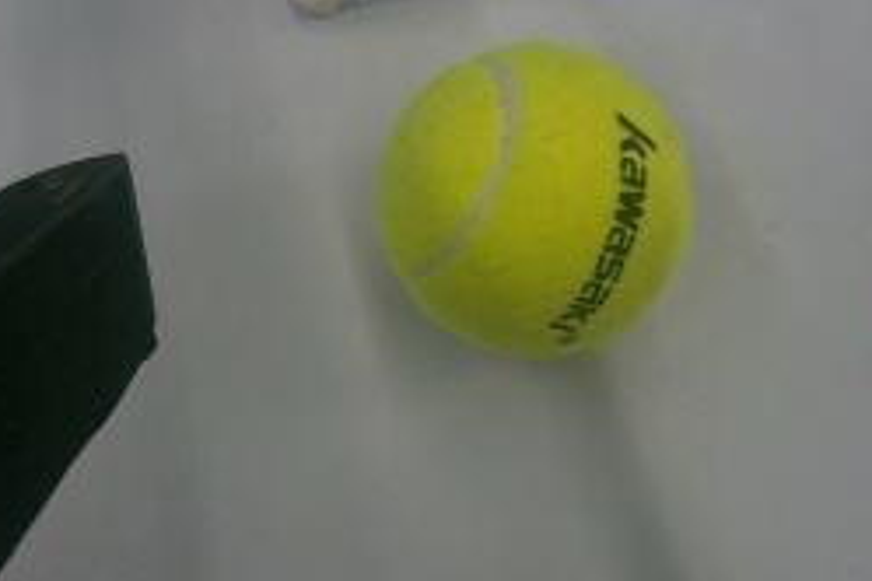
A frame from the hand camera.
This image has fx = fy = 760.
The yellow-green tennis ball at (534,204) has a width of 6.1 centimetres.
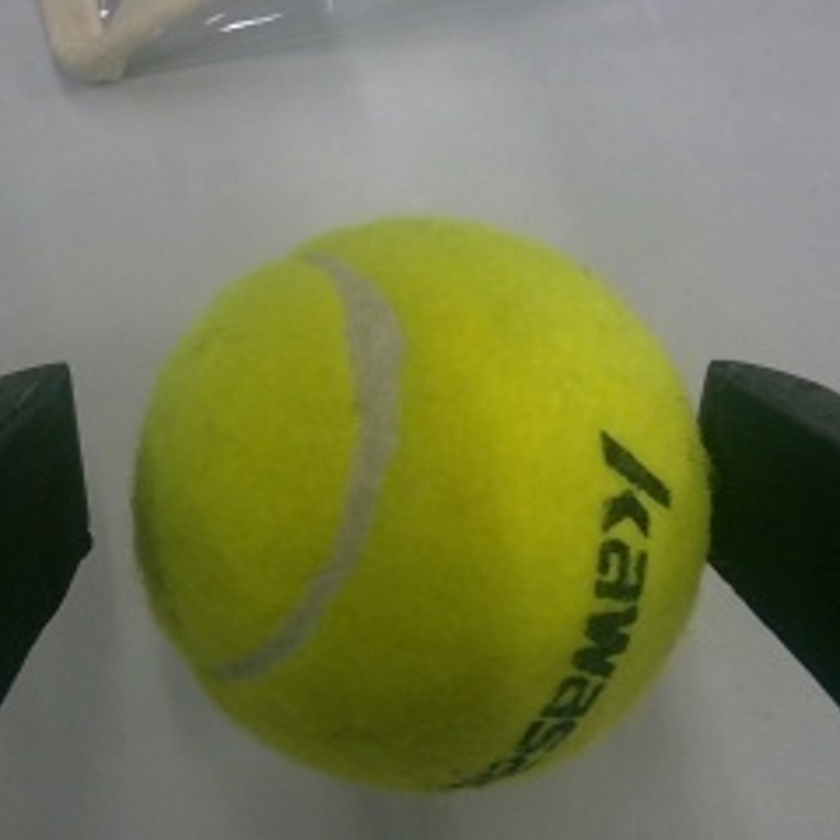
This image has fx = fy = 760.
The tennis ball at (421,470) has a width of 5.9 centimetres.
